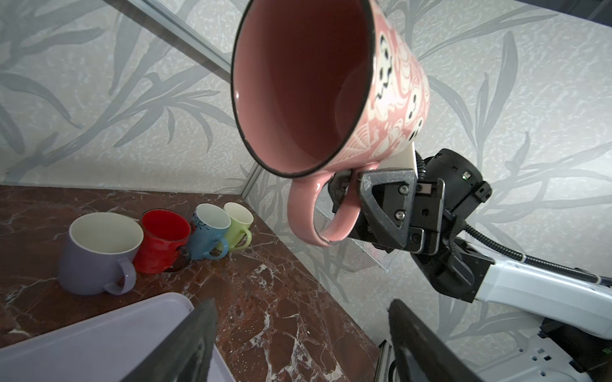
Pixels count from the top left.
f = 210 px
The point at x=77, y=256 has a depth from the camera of 0.290 meters.
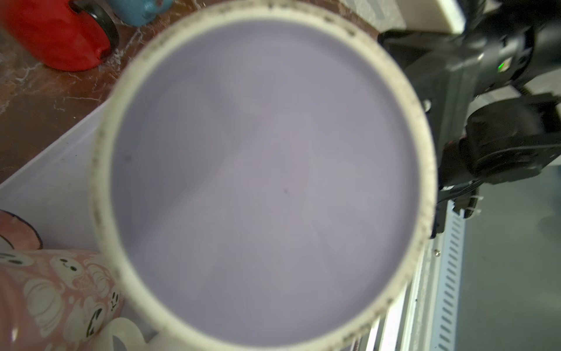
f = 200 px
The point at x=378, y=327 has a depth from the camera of 0.253 meters.
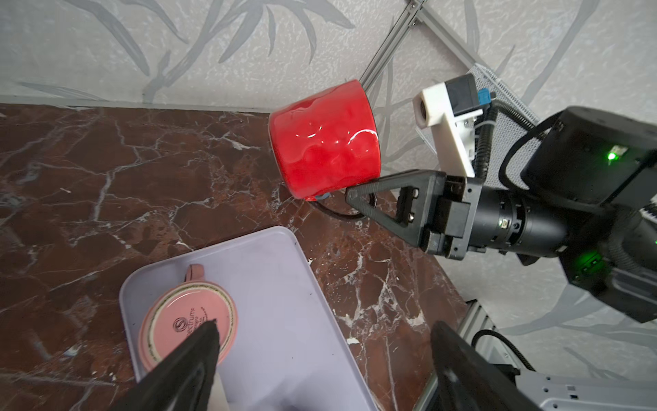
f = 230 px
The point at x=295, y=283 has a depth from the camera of 0.427 meters.
